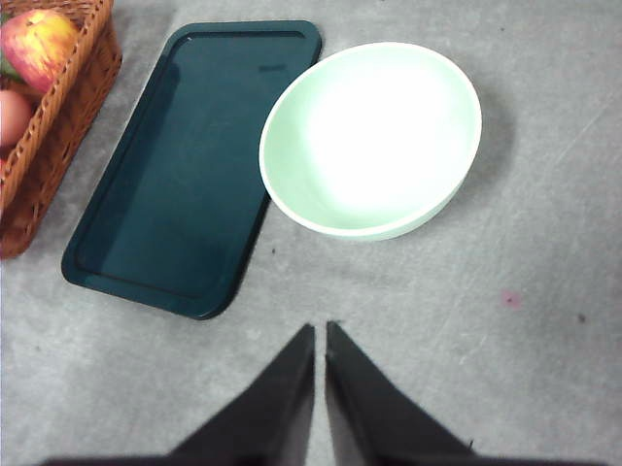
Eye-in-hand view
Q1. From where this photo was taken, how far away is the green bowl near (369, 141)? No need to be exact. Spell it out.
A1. thirty-three centimetres

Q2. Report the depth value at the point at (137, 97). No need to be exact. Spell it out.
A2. forty-two centimetres

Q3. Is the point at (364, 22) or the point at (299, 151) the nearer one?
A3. the point at (299, 151)

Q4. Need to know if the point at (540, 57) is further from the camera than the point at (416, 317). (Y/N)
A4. Y

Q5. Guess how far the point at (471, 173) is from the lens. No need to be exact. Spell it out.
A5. thirty centimetres

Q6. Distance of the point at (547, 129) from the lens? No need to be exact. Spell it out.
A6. twenty-nine centimetres

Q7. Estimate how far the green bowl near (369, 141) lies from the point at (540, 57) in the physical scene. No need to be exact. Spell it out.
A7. thirteen centimetres

